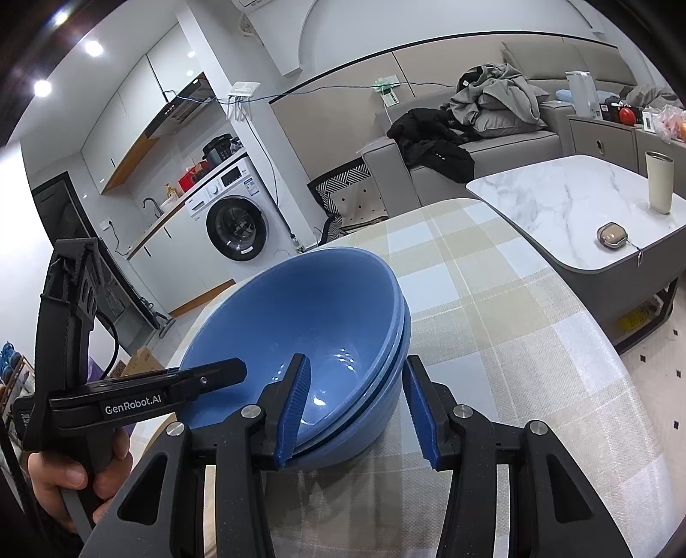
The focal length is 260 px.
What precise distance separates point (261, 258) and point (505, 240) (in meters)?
1.906

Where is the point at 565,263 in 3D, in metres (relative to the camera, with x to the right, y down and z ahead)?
(0.371, -0.059, 0.351)

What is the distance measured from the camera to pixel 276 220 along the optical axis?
1.779m

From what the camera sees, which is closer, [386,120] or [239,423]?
[239,423]

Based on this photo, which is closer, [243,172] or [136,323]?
[243,172]

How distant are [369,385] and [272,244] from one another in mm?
1935

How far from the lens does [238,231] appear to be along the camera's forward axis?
6.310 ft

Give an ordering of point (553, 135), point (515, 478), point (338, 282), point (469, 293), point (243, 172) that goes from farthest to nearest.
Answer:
point (243, 172)
point (553, 135)
point (469, 293)
point (338, 282)
point (515, 478)

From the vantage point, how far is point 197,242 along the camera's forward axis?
6.463 feet

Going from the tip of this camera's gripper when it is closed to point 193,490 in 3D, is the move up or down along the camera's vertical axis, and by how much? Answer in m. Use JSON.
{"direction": "down", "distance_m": 0.020}

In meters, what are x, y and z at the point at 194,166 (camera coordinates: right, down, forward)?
(-1.553, -1.265, 1.980)

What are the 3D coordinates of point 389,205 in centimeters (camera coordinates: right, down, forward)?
(20.3, -53.2, 146.8)

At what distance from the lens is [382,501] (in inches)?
6.24

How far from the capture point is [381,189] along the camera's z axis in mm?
1409

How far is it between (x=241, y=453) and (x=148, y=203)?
340.4 cm

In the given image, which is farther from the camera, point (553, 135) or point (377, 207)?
point (377, 207)

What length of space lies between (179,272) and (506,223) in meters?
2.693

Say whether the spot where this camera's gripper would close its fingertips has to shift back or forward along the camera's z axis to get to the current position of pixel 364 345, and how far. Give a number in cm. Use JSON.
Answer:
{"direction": "forward", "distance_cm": 6.5}

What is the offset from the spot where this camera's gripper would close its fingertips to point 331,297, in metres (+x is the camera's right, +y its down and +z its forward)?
(-0.020, -0.036, 0.082)

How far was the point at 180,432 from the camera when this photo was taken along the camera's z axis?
6.1 cm

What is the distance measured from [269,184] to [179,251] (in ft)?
3.794

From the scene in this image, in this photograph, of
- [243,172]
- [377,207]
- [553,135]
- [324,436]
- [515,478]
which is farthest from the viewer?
[377,207]

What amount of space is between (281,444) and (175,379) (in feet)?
0.425

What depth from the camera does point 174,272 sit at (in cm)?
218.3

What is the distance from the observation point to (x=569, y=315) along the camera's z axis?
190 mm

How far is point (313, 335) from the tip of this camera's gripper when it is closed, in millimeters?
98

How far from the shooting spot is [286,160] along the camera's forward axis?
1769mm
